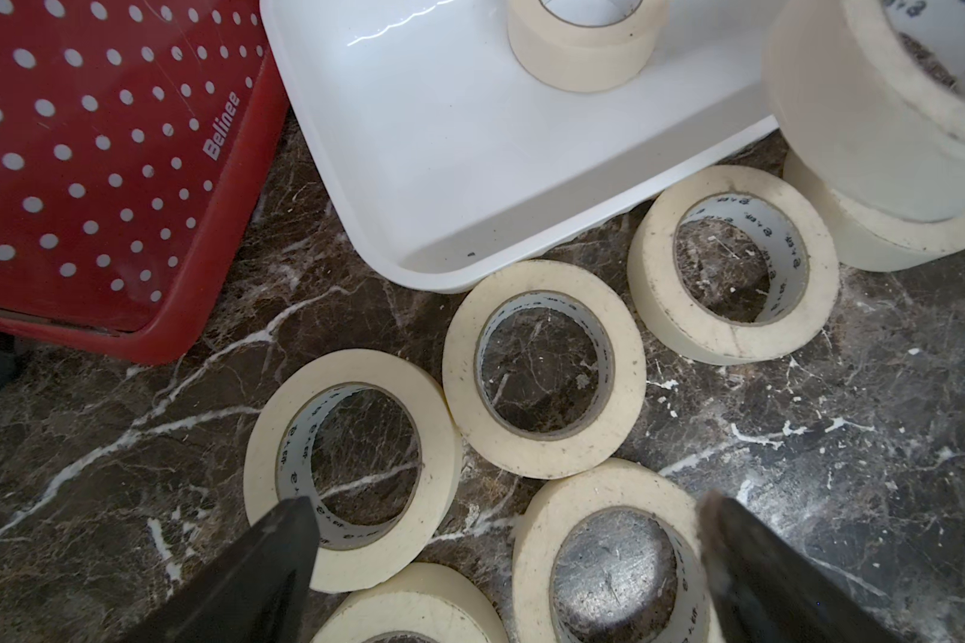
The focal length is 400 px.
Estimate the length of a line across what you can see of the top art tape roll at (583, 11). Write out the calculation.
Real size ≈ 11.1 cm
Endpoints: (508, 11), (668, 11)
Size in the image = 668 - 508 = 160 px
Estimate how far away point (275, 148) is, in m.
0.289
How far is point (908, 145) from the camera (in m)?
0.133
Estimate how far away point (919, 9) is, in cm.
17.5
